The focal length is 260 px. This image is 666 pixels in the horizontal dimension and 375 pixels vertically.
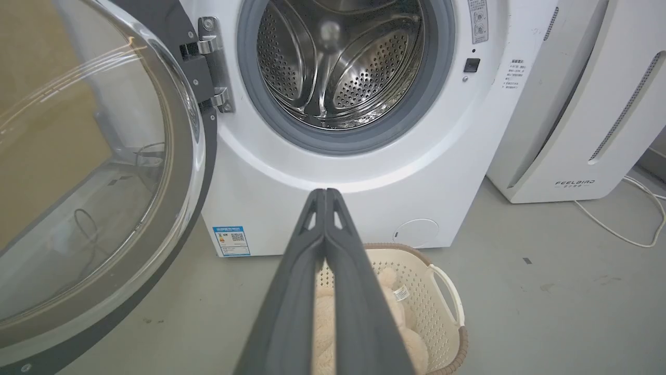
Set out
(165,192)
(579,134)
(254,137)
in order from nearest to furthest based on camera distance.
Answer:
(165,192) < (254,137) < (579,134)

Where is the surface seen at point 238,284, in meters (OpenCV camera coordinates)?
(-0.228, 0.257, 0.625)

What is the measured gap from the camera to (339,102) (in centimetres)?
81.4

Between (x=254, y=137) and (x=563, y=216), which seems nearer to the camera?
(x=254, y=137)

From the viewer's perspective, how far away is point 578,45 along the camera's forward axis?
0.573 metres

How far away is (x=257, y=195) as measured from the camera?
0.531 meters

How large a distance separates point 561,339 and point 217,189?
804mm

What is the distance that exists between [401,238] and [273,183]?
1.158 feet

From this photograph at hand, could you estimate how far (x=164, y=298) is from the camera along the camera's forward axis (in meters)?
0.594

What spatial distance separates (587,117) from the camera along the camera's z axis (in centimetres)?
63.7

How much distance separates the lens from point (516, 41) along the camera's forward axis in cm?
37.7

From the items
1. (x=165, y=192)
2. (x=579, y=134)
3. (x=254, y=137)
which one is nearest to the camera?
(x=165, y=192)

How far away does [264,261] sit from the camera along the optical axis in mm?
678

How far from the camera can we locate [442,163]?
507mm

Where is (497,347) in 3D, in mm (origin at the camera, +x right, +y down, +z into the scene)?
(348, 347, 506)

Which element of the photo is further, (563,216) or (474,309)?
(563,216)

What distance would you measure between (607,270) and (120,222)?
1092 millimetres

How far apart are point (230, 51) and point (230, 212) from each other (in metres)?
0.326

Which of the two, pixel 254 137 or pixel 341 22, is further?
pixel 341 22

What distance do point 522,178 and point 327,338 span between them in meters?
0.782

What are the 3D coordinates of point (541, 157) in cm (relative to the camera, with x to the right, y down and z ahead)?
(63.0, -6.9, 73.0)

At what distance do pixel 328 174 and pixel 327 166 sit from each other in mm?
18

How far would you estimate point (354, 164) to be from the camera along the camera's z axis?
521mm
